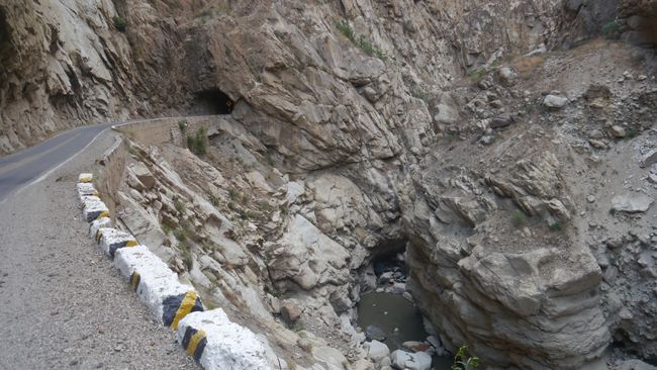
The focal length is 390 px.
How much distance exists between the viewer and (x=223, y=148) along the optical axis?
2216 centimetres

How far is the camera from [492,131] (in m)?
15.4

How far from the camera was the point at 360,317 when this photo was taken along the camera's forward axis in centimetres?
1914

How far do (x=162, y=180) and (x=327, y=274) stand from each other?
893cm

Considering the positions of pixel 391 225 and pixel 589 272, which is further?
pixel 391 225

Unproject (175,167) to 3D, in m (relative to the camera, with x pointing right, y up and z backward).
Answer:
(-6.90, 0.80, -17.64)

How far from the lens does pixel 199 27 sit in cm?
2502

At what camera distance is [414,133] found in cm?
2766

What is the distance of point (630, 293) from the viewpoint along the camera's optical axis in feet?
36.9

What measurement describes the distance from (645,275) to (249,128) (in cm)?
1927

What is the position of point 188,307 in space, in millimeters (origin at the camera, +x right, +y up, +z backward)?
(-1554, -1363, -4348)

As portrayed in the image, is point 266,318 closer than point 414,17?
Yes

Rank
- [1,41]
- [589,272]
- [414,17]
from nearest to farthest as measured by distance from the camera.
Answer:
[589,272]
[1,41]
[414,17]

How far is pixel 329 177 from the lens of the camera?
2416cm

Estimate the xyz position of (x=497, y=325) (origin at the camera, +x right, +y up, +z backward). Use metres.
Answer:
(5.35, -4.43, -12.38)

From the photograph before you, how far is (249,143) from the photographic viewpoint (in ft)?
74.2

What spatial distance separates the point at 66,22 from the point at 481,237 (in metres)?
23.6

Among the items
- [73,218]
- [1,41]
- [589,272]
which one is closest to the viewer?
[73,218]

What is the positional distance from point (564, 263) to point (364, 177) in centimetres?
1426

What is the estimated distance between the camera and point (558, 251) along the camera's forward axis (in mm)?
11602

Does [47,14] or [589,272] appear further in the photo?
[47,14]

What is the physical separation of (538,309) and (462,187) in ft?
16.2

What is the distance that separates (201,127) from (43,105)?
7.10m
